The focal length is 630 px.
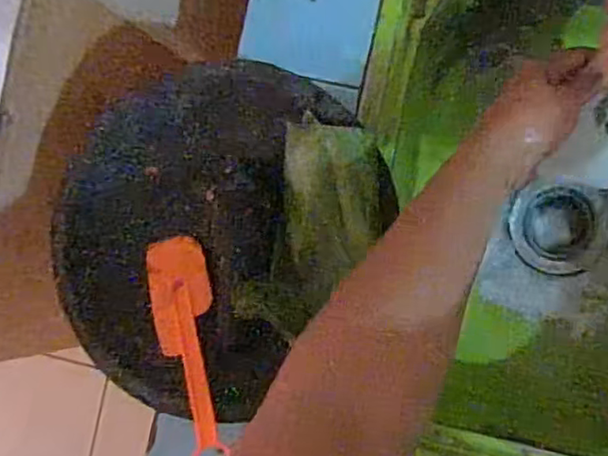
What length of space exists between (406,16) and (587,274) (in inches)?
13.18

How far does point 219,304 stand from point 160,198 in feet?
0.33

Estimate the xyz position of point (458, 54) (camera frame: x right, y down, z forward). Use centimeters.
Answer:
(13.8, -15.3, 54.6)

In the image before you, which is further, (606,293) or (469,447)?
(606,293)

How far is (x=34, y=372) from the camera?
1.74 metres

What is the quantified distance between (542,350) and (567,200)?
0.543 ft

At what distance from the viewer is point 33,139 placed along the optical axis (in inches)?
23.25

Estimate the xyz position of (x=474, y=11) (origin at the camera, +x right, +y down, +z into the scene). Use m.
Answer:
(0.151, -0.189, 0.539)

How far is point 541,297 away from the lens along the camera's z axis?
65.1cm

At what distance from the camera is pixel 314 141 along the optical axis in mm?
462

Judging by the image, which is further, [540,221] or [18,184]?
[540,221]

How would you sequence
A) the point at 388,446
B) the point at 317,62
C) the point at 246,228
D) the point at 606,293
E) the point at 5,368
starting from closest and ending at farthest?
the point at 388,446 → the point at 246,228 → the point at 317,62 → the point at 606,293 → the point at 5,368

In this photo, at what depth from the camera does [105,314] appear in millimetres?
527

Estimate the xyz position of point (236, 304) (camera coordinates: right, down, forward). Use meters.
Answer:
(-0.050, 0.061, 0.502)

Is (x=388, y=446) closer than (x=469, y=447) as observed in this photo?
Yes

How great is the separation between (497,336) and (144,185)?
38.5cm

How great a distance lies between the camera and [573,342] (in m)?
0.64

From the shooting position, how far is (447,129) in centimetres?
55.7

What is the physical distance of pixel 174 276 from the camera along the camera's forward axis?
1.722ft

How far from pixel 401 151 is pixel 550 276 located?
237 millimetres

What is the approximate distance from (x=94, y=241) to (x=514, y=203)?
41.6 centimetres

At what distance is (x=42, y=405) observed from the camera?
175.7 centimetres

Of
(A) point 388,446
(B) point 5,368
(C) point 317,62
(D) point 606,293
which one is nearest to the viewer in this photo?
(A) point 388,446
